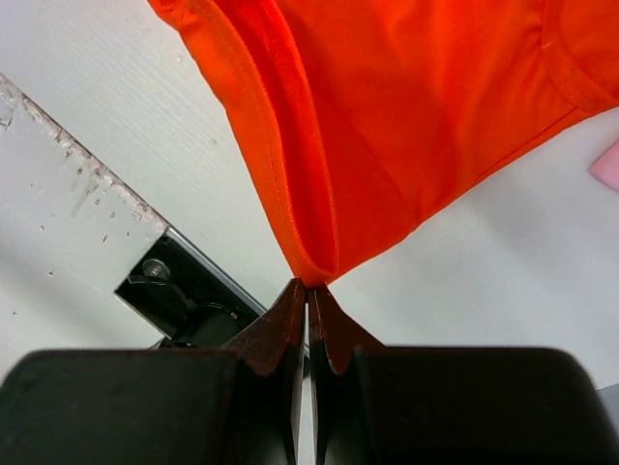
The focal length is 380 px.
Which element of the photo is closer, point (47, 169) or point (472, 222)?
point (472, 222)

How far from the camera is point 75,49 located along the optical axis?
27.9cm

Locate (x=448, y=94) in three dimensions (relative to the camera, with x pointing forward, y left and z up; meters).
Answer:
(0.232, -0.087, 0.084)

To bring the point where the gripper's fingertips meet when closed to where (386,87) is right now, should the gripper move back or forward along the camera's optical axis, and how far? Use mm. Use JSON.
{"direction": "forward", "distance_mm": 87}

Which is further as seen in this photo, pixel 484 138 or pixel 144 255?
pixel 144 255

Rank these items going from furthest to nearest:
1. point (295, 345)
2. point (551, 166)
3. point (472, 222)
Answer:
point (472, 222) > point (551, 166) > point (295, 345)

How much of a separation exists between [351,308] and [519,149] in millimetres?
184

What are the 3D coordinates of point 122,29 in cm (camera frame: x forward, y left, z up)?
(26.4, 12.9, 14.1)

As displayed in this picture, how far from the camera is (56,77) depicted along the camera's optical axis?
295mm

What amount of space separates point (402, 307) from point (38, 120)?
0.346m

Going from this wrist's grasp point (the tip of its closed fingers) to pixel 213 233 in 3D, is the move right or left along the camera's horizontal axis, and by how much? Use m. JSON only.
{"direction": "left", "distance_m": 0.081}

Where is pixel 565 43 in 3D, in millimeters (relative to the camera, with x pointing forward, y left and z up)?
(208, -143, 104)

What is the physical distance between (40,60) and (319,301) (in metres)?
0.315

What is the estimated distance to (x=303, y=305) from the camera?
110 mm

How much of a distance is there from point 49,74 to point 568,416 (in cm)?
37.1

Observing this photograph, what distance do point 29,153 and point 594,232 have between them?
0.457 m

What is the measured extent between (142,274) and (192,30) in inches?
9.04

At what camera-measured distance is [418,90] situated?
0.235 m

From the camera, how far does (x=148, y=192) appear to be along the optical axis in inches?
12.93

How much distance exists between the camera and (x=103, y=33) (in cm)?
26.9

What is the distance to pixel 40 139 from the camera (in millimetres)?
326

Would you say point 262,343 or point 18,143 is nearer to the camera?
point 262,343

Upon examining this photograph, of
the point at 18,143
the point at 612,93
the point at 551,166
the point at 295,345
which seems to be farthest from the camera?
the point at 18,143

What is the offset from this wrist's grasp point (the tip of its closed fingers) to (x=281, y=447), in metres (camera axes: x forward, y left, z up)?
(-0.084, 0.004, -0.017)

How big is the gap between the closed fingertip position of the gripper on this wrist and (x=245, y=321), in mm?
224

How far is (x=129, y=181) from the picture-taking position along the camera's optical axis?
1.077 feet

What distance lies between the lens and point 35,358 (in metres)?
0.033
